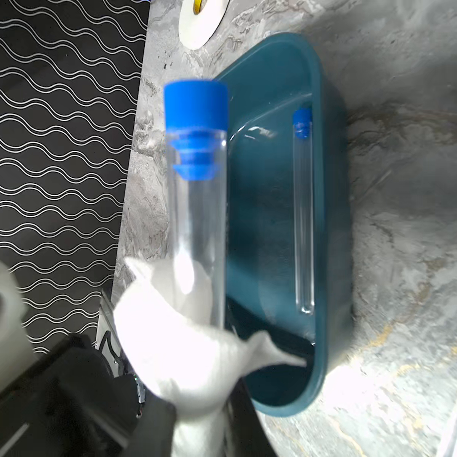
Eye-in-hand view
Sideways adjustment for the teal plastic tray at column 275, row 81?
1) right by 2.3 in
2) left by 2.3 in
1
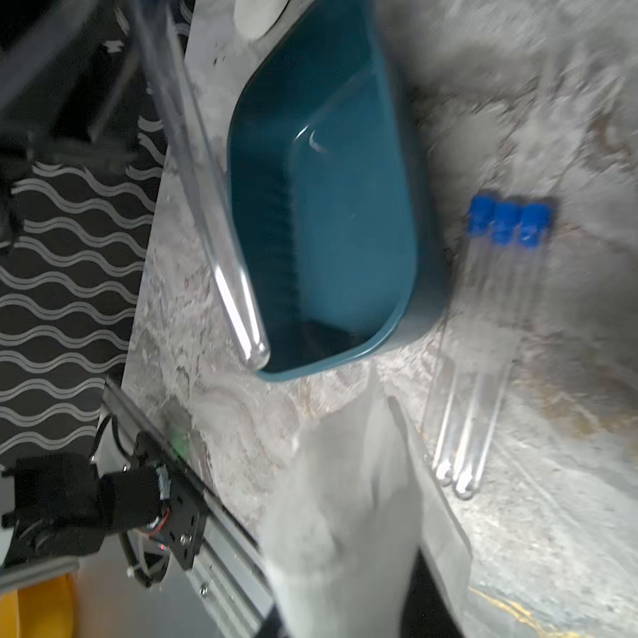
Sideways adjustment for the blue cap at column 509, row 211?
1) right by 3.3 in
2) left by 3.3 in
1
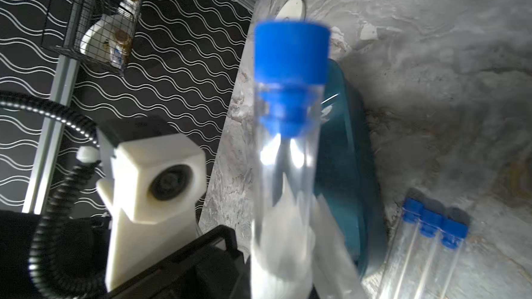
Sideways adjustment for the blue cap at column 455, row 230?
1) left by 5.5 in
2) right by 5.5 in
2
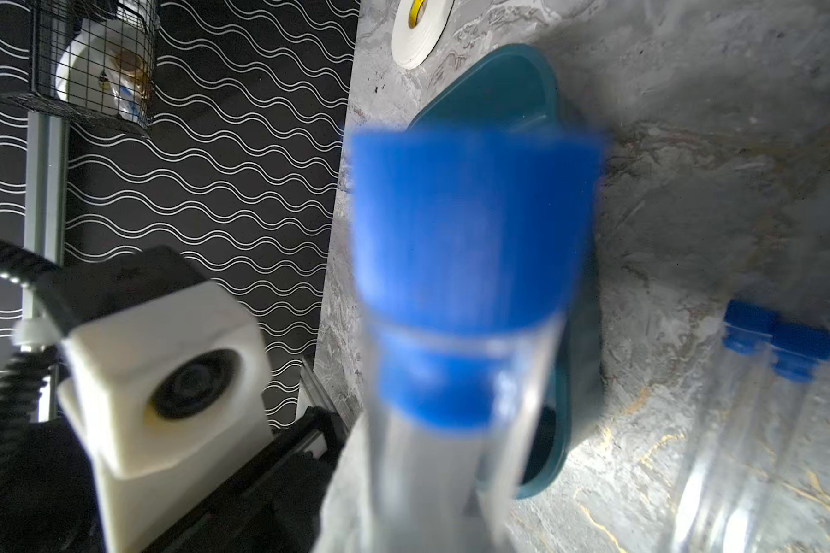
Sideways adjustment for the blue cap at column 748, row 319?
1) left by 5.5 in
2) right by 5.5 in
2
